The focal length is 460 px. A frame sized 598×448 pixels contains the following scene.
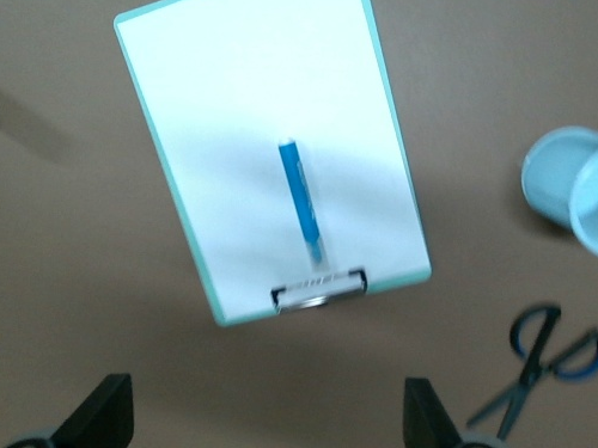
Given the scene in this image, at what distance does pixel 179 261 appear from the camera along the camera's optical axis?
463 mm

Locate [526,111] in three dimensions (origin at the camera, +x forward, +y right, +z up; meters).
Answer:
(0.404, 0.201, 0.099)

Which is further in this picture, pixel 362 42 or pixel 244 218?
pixel 244 218

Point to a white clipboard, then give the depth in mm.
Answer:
(242, 77), 413 mm

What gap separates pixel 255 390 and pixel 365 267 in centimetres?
18.1

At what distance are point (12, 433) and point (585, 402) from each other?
62.9 centimetres

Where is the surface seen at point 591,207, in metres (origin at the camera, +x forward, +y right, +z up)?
(0.414, 0.265, 0.015)

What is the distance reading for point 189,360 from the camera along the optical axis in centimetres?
49.1

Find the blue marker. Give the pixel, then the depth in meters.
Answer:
(300, 200), 0.425 meters

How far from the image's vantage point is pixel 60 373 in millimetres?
506

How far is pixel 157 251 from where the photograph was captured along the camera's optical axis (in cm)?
46.3

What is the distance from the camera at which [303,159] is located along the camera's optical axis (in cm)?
42.7

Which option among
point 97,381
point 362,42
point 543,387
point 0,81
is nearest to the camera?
point 362,42

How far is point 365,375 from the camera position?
0.481 meters

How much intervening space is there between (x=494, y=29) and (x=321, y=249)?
247 millimetres

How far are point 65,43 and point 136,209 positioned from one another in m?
0.163

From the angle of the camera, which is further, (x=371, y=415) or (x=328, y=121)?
(x=371, y=415)

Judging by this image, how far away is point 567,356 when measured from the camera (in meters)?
0.458

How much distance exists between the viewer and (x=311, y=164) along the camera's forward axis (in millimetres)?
428
